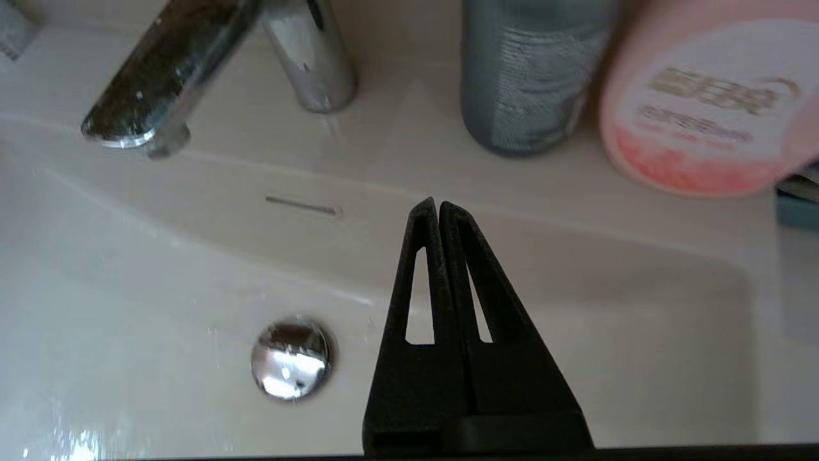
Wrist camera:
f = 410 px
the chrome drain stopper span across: 0.07m.
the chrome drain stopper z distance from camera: 0.34m.
